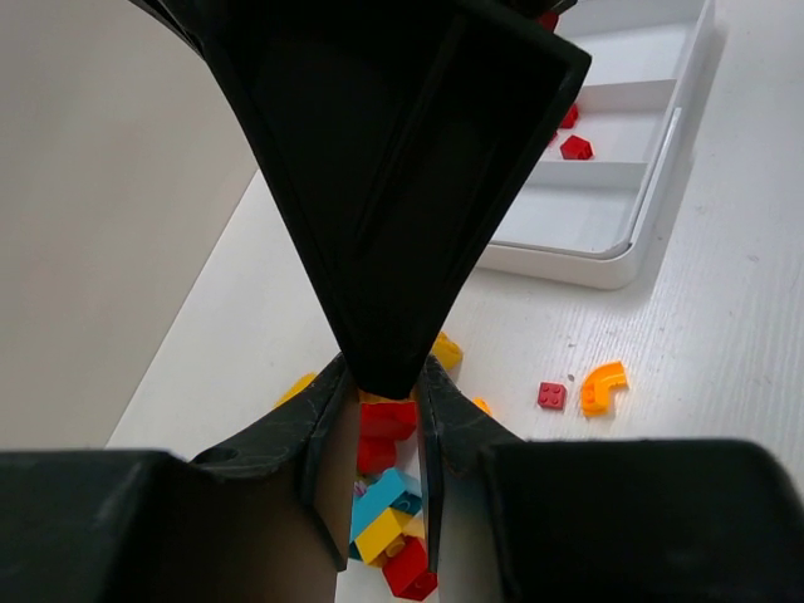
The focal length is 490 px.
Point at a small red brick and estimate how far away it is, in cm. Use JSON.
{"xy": [550, 398], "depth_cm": 34.2}
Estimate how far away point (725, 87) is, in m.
0.389
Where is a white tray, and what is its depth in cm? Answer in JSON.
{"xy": [579, 222], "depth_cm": 39.0}
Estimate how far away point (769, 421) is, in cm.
28.4
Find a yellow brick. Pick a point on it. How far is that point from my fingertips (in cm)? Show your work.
Where the fingertips would meet: pixel (386, 362), depth ≈ 14.9 cm
Yellow brick: pixel (383, 533), depth ≈ 30.2 cm
Forward = object depth - fingertip depth = 30.2 - 14.9 = 15.3 cm
Right of the fingertips ≈ -0.8 cm
Down from the fingertips ≈ 12.2 cm
Total distance = √(forward² + right² + down²) = √(15.3² + (-0.8)² + 12.2²) = 19.6 cm
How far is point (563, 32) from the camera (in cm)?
49.1
